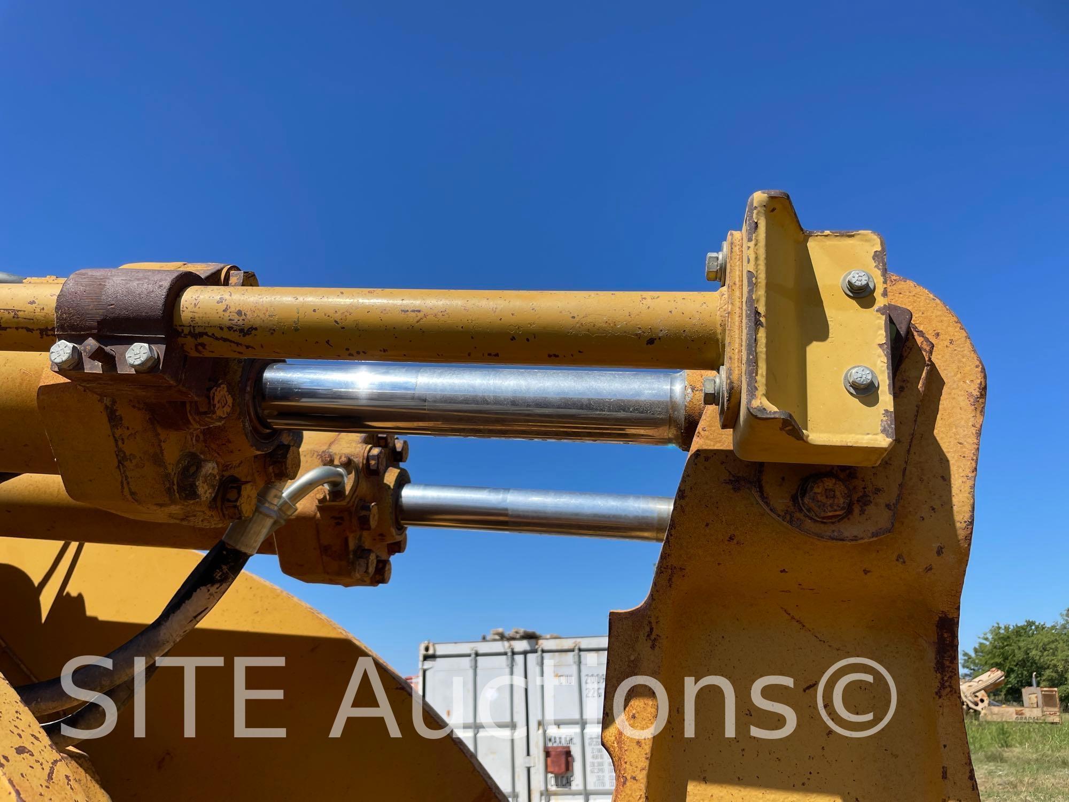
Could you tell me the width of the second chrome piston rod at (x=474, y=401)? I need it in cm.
That'd be about 6.1 cm.

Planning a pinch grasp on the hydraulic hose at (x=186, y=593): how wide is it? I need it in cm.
Somewhere near 3.4 cm.

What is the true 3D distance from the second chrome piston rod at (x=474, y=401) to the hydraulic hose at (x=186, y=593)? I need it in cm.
I get 32.8 cm.

